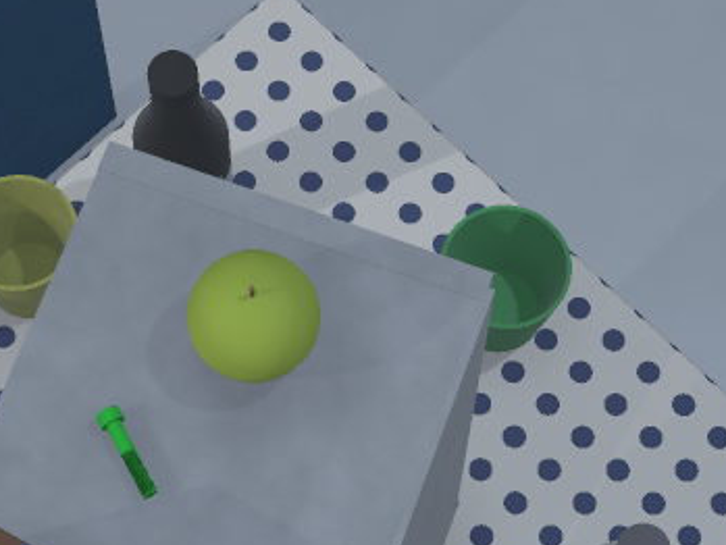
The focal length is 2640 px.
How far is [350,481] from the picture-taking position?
1.28 meters

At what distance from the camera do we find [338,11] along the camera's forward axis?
253.6 centimetres

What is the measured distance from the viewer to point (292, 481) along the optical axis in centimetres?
127.7

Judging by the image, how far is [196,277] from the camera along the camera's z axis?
1.31m

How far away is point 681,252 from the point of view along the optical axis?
8.051 ft

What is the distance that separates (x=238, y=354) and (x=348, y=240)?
0.10 m

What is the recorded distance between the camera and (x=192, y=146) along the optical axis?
1613mm

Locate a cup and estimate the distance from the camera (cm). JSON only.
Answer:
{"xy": [13, 240], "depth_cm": 175.4}

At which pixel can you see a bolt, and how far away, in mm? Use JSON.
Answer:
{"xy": [125, 450], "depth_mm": 1271}

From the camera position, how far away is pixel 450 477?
149.8cm

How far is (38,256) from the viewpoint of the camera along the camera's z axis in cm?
175.8

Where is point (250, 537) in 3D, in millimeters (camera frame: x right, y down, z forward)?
(-54, 127, 1267)

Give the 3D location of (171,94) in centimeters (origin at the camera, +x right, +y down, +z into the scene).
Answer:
(-11.2, -10.4, 155.3)
